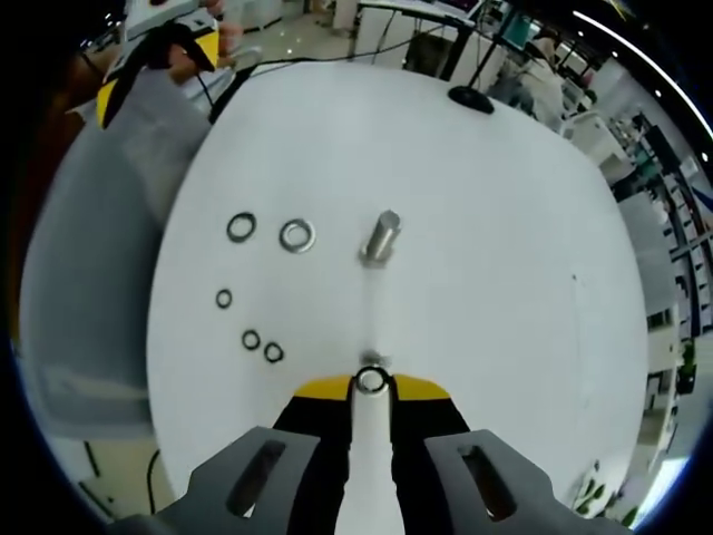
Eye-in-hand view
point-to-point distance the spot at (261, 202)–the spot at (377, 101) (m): 0.262
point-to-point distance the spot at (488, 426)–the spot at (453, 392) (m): 0.069
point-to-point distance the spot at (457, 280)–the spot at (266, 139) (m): 0.298
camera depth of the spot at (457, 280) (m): 0.238
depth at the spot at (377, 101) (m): 0.320
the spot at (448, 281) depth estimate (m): 0.236
